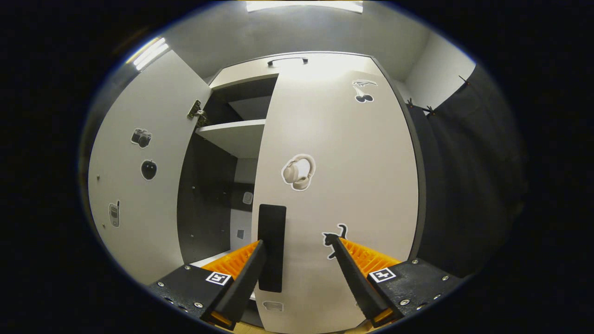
**Let me know the depth of the spot at pixel (196, 252). Round it.**
31 centimeters.

**distance the dark handle at (272, 246) and the spot at pixel (242, 276)
Round it.**
9 centimeters.

**Where along the depth axis is the dark handle at (272, 246), counting from the camera? Round it.**
16 centimeters.

**Which of the spot at pixel (296, 100) and the spot at pixel (293, 228) is at the greater distance from the camera?**
The spot at pixel (296, 100).

**How far does the spot at pixel (317, 74) sit from the spot at pixel (318, 115)? Round it.**
15 centimeters.

**Distance of the spot at pixel (318, 115) from the lens? Round it.**
24 centimeters.

**Give me the depth of the spot at pixel (317, 74). Round it.**
28 centimeters.

